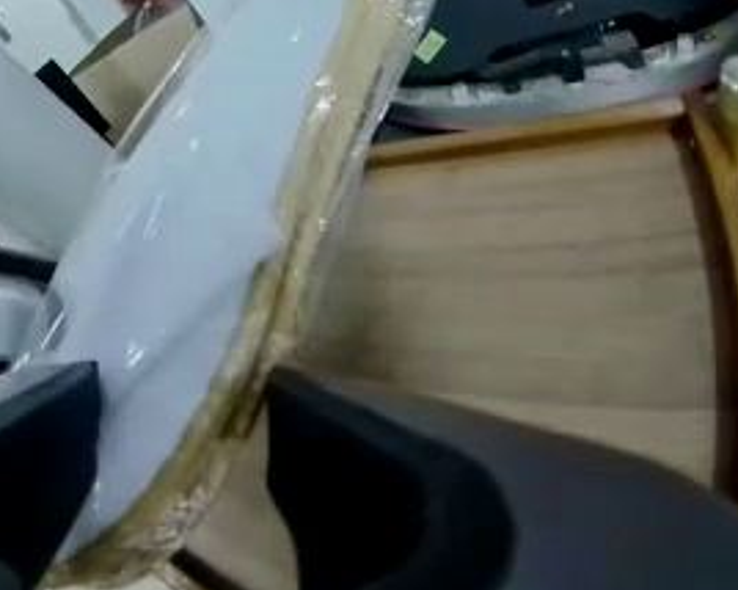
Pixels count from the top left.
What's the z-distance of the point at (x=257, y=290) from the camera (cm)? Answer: It's about 9.2 centimetres away.
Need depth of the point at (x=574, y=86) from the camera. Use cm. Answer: Its depth is about 62.5 centimetres.
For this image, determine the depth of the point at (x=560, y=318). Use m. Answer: Depth: 0.209 metres.
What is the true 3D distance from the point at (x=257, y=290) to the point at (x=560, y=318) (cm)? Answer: Straight line: 16.3 centimetres.
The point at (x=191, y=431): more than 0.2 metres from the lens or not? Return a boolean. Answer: false
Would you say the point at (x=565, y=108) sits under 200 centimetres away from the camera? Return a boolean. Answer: true
